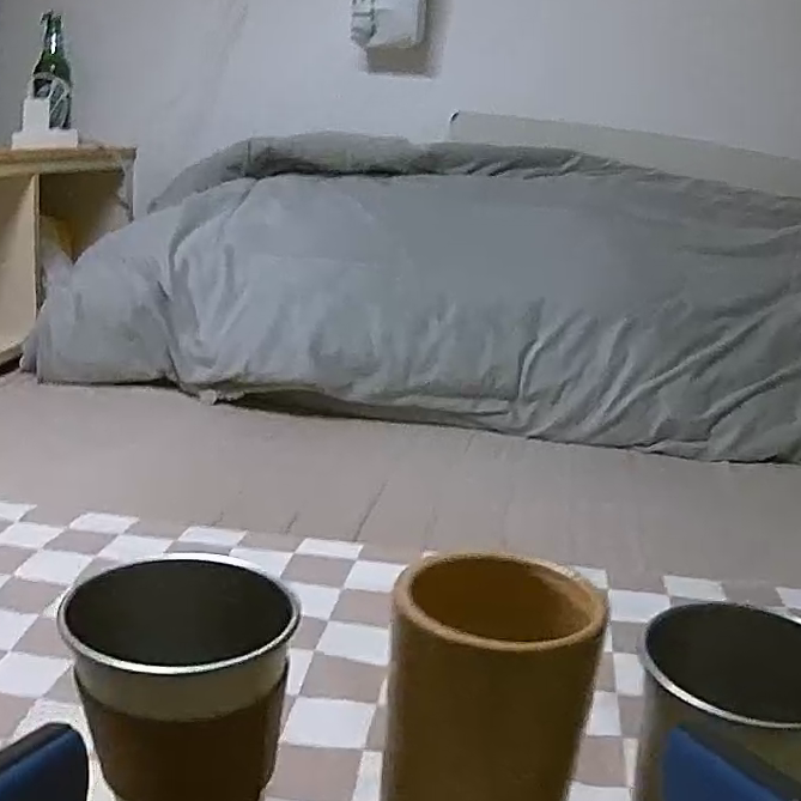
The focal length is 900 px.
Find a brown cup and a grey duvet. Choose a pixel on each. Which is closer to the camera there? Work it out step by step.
Brown cup: pixel (485, 669), depth ≈ 26.6 cm
Grey duvet: pixel (526, 291), depth ≈ 114.4 cm
Comparison: 26.6 < 114.4
Closer: brown cup
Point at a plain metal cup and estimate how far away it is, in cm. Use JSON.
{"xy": [765, 674], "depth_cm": 31.2}
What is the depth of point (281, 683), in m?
0.305
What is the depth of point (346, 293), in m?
1.139
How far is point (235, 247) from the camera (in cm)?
117.2
